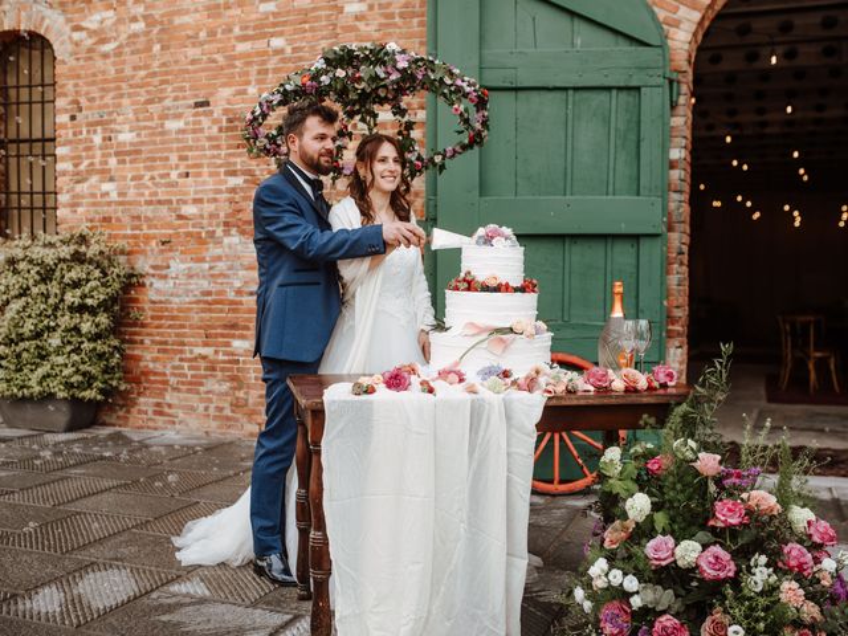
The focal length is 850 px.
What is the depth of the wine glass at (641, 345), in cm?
325.2
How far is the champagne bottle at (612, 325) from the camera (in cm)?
330.5
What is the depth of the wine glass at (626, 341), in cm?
326.4
